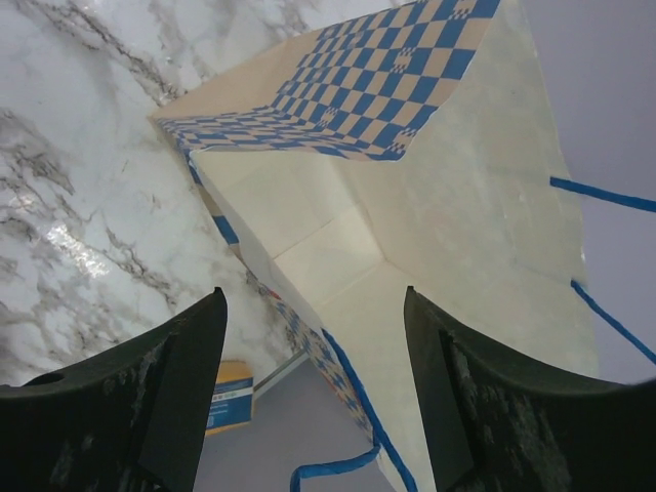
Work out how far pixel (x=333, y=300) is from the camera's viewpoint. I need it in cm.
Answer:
49.0
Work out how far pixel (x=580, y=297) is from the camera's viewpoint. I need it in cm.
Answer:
23.6
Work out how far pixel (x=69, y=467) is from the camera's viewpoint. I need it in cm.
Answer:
6.2
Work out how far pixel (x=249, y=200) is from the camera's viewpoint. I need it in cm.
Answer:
41.1
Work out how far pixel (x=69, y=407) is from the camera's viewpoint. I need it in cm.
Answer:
5.9
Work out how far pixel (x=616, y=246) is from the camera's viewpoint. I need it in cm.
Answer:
47.3
